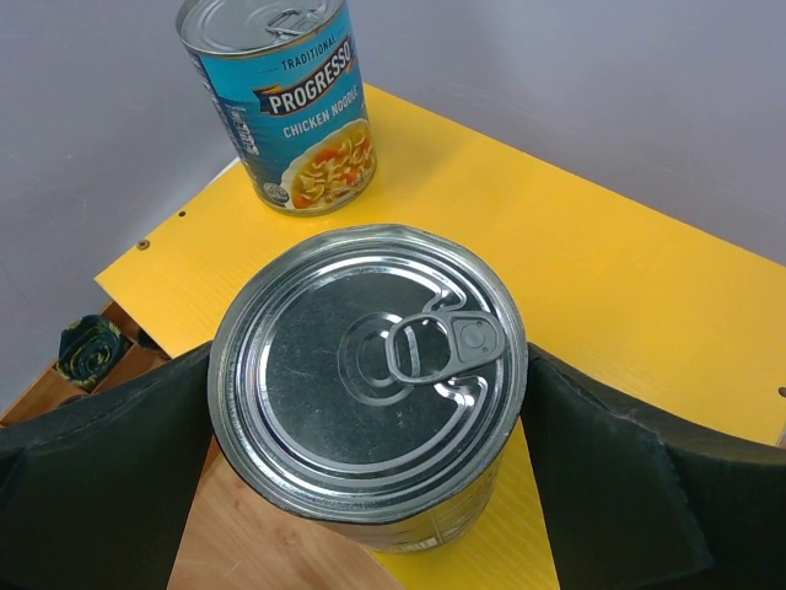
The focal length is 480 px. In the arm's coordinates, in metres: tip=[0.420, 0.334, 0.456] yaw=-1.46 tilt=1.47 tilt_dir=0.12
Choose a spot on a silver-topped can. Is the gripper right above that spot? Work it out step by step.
Silver-topped can: pixel (369, 387)
Where the gripper would land: (368, 354)
Error right in the image ≈ 0.004 m
Error up in the image ≈ -0.021 m
Image right, in the arm's axes = (cos(yaw), sin(yaw)) = (cos(-1.46), sin(-1.46)) = (0.111, -0.994)
Image up, in the arm's axes = (-sin(yaw), cos(yaw)) = (0.994, 0.111)
Move = error right * image right + error up * image up = 0.004 * (0.111, -0.994) + (-0.021) * (0.994, 0.111) = (-0.020, -0.006) m
New position = tip + move = (0.420, 0.334) + (-0.020, -0.006) = (0.400, 0.328) m
Distance to move = sqrt((-0.020)^2 + (-0.006)^2) = 0.021 m
Lined up (within 0.02 m)? 0.021 >= 0.02, so no
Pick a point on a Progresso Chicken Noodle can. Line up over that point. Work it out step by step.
Progresso Chicken Noodle can: pixel (289, 105)
Where the gripper would land: (368, 354)
Error right in the image ≈ -0.043 m
Error up in the image ≈ 0.141 m
Image right, in the arm's axes = (cos(yaw), sin(yaw)) = (cos(-1.46), sin(-1.46)) = (0.111, -0.994)
Image up, in the arm's axes = (-sin(yaw), cos(yaw)) = (0.994, 0.111)
Move = error right * image right + error up * image up = -0.043 * (0.111, -0.994) + 0.141 * (0.994, 0.111) = (0.135, 0.058) m
New position = tip + move = (0.420, 0.334) + (0.135, 0.058) = (0.555, 0.392) m
Distance to move = sqrt(0.135^2 + 0.058^2) = 0.147 m
Lined up to begin with (within 0.02 m)? 0.147 >= 0.02, so no
